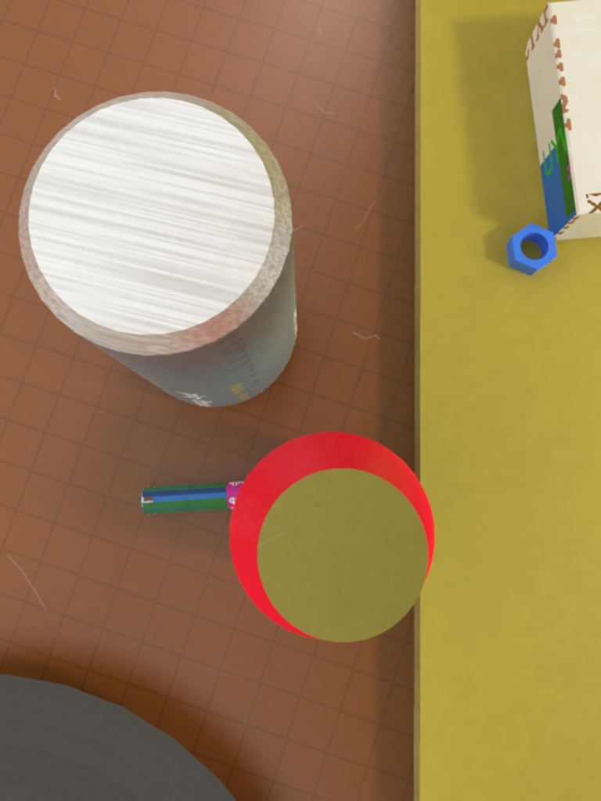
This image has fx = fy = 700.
By my estimate, the spot at <596, 643> is 0.257m from the camera.
By my estimate, the can at <167, 244> is 0.163m from the camera.
By my estimate, the battery at <189, 497> is 0.267m from the camera.
By my estimate, the bottle at <332, 536> is 0.123m from the camera.
By my estimate, the nut at <538, 238> is 0.270m from the camera.
